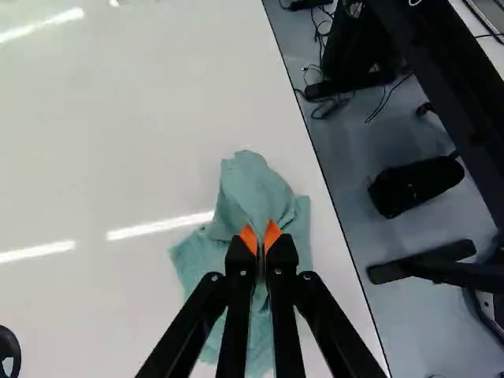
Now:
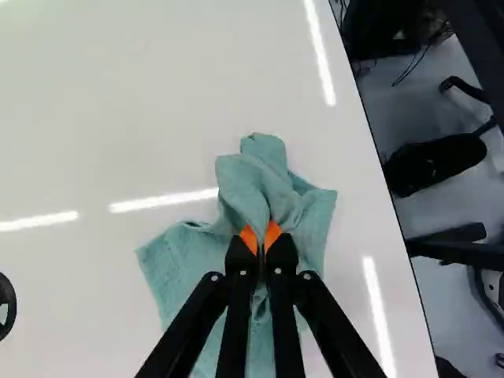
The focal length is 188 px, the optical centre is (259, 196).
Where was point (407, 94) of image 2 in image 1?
[386, 121]
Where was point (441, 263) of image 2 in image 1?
[433, 283]
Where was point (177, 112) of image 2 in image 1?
[161, 178]
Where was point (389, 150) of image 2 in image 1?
[372, 173]
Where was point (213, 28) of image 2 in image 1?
[192, 105]
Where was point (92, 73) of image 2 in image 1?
[88, 145]
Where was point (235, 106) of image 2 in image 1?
[210, 172]
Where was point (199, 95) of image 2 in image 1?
[180, 163]
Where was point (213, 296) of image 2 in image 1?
on the gripper
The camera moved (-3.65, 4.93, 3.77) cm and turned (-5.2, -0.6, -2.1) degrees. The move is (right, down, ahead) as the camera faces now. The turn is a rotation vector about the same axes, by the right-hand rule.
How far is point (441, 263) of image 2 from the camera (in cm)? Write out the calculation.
Same point in image 1: (433, 283)
Lens distortion: small
With the camera's turn undone = (433, 283) rotated by (5.2, 0.6, 2.1) degrees = (427, 270)
Parallax in x = 427 - 441 = -14 px
Pixels from centre = 427 - 259 = 168 px
Depth = (focal length × move right - pixels from centre × move ahead) / parallax = (188 × (-3.65) - 168 × 3.77) / (-14) = (-686.2 - 633.36) / (-14) = -1319.56 / (-14) = 94.3 cm
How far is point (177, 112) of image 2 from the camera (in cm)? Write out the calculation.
Same point in image 1: (161, 178)
Lens distortion: small
With the camera's turn undone = (161, 178) rotated by (5.2, 0.6, 2.1) degrees = (163, 157)
Parallax in y = 157 - 112 = 45 px
Pixels from centre = 157 - 196 = -39 px
Depth = (focal length × move down - pixels from centre × move ahead) / parallax = (188 × 4.93 - (-39) × 3.77) / 45 = (926.84 - (-147.03)) / 45 = 1073.87 / 45 = 23.9 cm
